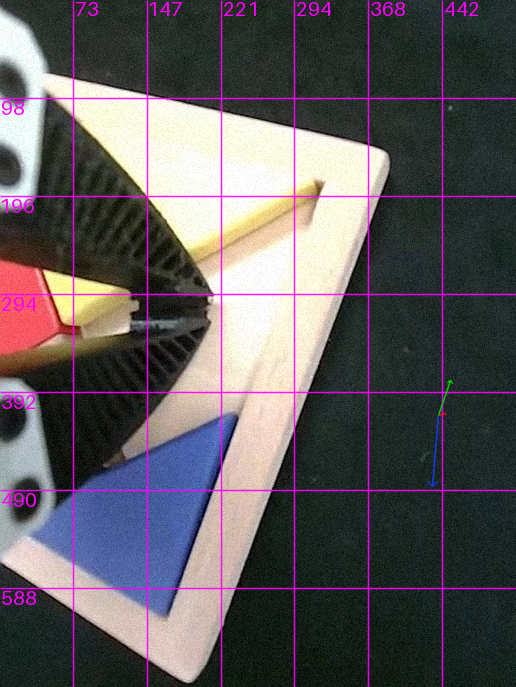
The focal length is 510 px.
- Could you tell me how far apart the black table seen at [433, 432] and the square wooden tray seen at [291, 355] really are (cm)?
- Approximately 3.6 centimetres.
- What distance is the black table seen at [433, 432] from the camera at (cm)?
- Approximately 11.5 centimetres.
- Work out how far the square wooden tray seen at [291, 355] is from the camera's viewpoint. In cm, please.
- Approximately 11.8 centimetres.
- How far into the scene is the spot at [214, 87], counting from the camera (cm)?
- Approximately 13.0 centimetres.
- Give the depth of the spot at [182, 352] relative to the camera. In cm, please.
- Approximately 11.5 centimetres.
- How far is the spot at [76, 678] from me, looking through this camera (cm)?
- Approximately 13.4 centimetres.
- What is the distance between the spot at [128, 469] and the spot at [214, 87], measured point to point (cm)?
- Approximately 9.9 centimetres.
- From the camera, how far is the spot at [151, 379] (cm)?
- Approximately 10.4 centimetres.
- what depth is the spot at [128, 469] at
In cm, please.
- Approximately 12.9 centimetres.
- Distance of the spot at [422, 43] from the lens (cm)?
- Approximately 11.4 centimetres.
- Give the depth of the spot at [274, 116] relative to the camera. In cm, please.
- Approximately 12.6 centimetres.
